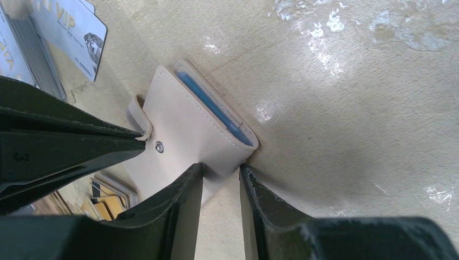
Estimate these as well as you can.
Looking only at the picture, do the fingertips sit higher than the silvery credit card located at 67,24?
No.
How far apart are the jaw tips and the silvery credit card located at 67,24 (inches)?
The silvery credit card located at 67,24 lies roughly 7.3 inches from the fingertips.
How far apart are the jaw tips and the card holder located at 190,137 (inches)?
The card holder located at 190,137 lies roughly 1.1 inches from the fingertips.
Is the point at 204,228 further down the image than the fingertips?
Yes.
